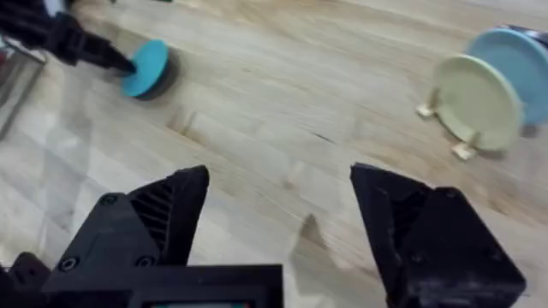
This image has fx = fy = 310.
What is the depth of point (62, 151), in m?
0.571
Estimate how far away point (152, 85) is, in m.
0.535
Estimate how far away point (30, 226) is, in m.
0.537
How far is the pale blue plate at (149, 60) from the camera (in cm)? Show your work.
Actual size ≈ 11.1 cm
Opposite edges: (132, 96), (160, 40)
Apparent size = √((160 - 132)² + (96 - 40)²) = 63 px
Distance from the camera = focal length · actual size / apparent size = 310 · 11.1 / 63 = 54.6 cm
